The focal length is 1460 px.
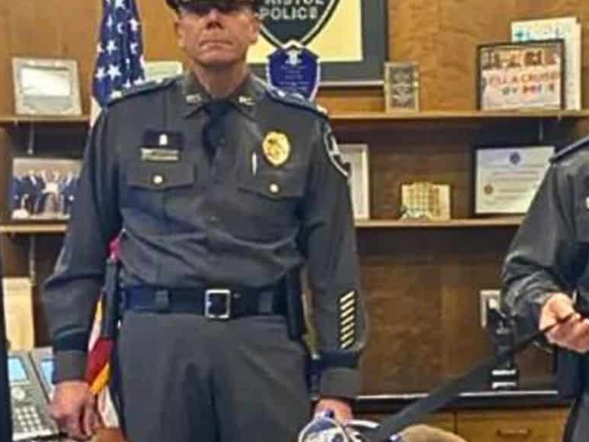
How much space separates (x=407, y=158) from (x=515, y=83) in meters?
0.41

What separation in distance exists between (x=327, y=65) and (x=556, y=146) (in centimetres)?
74

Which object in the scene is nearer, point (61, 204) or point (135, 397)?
point (135, 397)

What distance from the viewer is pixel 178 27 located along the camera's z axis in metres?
2.98

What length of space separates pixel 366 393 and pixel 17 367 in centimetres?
150

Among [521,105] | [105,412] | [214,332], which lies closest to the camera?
[214,332]

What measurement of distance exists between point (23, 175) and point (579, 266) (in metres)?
2.23

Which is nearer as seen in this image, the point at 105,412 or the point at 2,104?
the point at 105,412

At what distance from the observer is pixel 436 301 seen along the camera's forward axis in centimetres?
450

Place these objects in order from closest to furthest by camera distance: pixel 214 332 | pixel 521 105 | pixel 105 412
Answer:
pixel 214 332 → pixel 105 412 → pixel 521 105

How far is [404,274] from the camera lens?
14.8ft

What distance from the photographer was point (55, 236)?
447 centimetres

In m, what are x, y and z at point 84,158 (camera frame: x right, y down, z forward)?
(-0.43, -0.13, 3.06)

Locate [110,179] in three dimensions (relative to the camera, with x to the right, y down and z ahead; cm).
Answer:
(-36, -8, 296)

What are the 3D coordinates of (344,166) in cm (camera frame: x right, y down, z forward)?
(11, -12, 323)

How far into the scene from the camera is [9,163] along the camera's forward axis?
4.50 m

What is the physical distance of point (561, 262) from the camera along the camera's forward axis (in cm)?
262

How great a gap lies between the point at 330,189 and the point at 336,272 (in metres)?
0.17

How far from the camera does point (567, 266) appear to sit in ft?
8.59

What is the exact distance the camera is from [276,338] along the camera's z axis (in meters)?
2.84

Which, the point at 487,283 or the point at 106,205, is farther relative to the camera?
the point at 487,283

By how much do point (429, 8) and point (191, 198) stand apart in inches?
71.8

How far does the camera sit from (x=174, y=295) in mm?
2839
